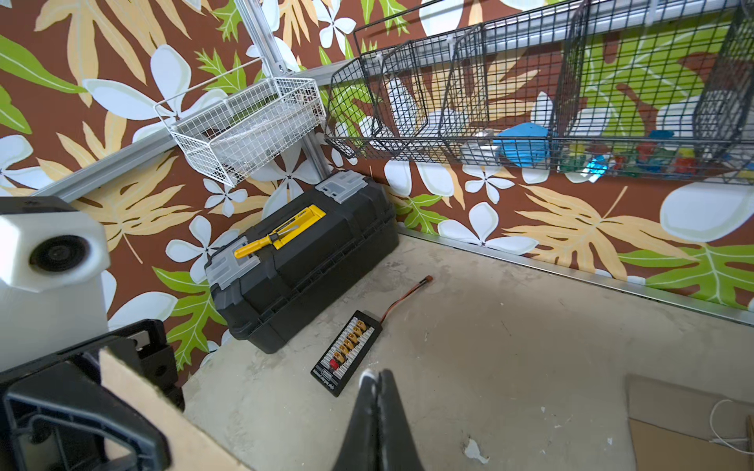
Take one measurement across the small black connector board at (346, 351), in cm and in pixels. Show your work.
True size ≈ 6.6 cm
Edge pixels: (333, 342), (360, 361)
Size in the image = √((360 - 333)² + (361 - 342)²) = 33 px
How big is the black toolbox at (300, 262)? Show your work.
True size ≈ 38.9 cm
Edge pixels: (223, 317), (388, 201)
Size in the image = √((388 - 223)² + (317 - 201)²) = 202 px
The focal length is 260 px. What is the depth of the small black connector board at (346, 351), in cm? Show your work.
Distance = focal length · true size / size in the image = 260 · 6.6 / 33 = 52.0 cm
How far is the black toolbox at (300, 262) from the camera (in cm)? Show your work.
Distance = focal length · true size / size in the image = 260 · 38.9 / 202 = 50.1 cm
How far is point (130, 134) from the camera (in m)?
0.477
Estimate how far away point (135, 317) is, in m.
0.537
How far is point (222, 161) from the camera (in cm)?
45.3
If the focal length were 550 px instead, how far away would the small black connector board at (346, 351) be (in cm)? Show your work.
Distance = focal length · true size / size in the image = 550 · 6.6 / 33 = 110.0 cm
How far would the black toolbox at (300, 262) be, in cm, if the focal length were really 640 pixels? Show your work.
Distance = focal length · true size / size in the image = 640 · 38.9 / 202 = 123.2 cm
